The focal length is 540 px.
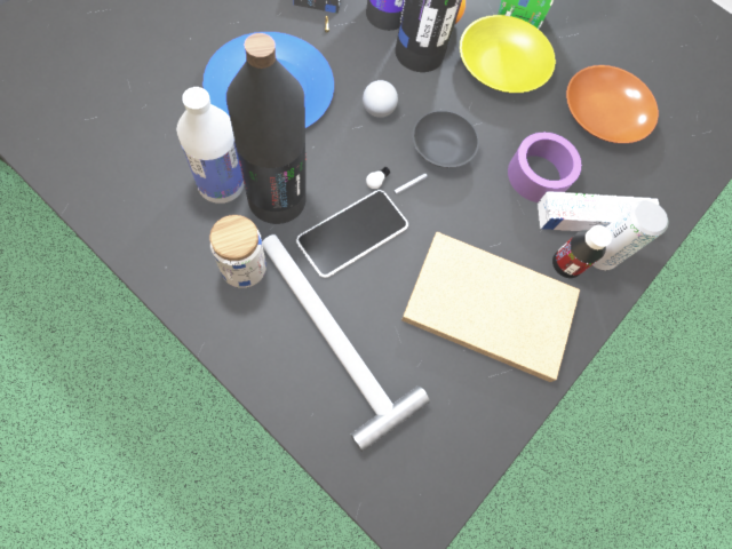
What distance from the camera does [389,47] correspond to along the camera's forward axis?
3.123 ft

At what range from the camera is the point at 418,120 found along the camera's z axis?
866mm

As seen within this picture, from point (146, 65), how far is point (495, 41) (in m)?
0.60

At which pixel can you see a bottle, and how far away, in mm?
(209, 148), 684 mm

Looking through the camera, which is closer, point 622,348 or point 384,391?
point 384,391

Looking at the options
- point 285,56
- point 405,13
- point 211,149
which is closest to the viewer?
point 211,149

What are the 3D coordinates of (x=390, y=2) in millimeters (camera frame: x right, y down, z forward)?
(41, -457, 909)

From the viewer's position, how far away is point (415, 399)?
70.9cm

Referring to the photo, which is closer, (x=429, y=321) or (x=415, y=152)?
(x=429, y=321)

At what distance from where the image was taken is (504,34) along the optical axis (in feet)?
3.19

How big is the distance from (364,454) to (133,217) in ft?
1.55

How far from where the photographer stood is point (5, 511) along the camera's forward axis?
1.42 meters

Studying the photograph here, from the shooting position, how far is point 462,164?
2.773 feet

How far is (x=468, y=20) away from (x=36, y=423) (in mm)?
1501

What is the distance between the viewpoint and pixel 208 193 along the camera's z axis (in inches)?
31.06

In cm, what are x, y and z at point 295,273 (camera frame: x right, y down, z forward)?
(-9.8, -0.1, 75.7)

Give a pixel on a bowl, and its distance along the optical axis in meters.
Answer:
(507, 54), 0.967 meters

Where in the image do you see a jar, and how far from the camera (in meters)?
[238, 251], 0.669 meters

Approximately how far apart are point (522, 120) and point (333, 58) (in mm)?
340

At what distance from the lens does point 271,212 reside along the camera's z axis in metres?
0.77

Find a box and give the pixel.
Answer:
(581,211)
